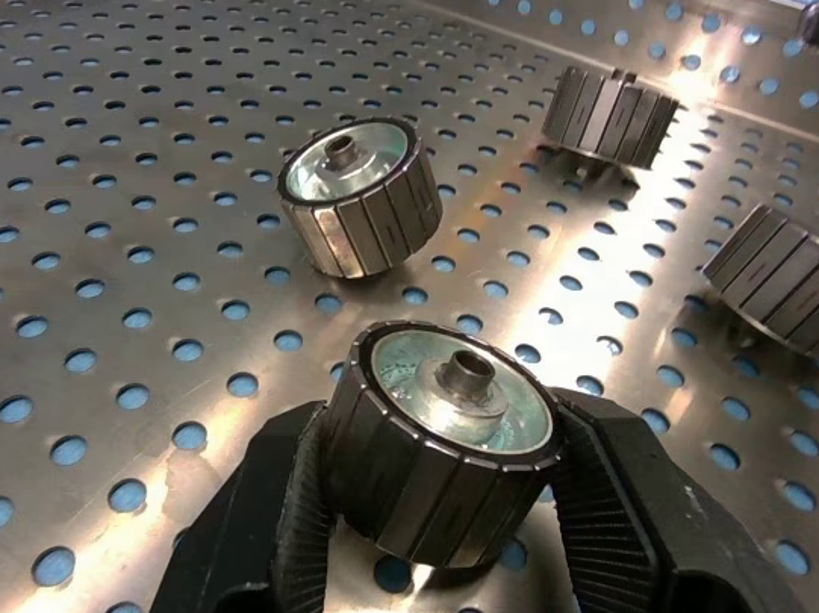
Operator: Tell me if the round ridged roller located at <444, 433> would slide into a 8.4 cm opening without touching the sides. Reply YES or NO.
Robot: YES
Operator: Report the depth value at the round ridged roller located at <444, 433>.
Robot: 8.3 cm
